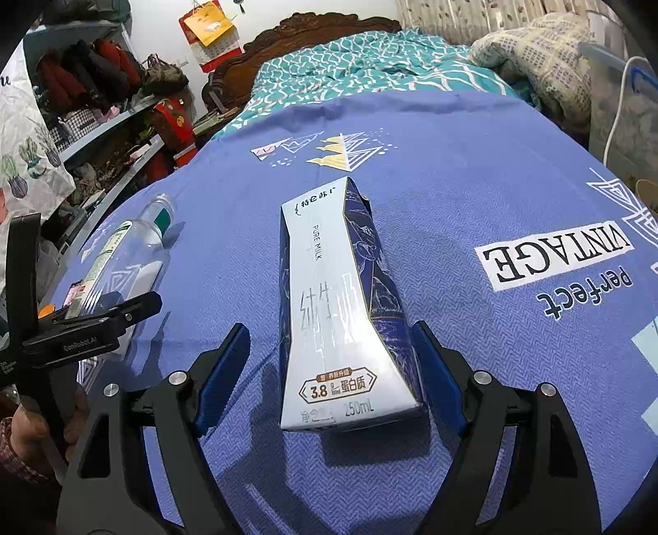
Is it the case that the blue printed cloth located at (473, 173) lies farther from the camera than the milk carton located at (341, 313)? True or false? True
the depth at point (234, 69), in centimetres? 149.8
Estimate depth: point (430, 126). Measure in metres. 0.301
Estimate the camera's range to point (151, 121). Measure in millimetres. 1335
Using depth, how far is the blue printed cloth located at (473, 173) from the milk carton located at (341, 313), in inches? 7.8
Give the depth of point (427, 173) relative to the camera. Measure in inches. 8.5
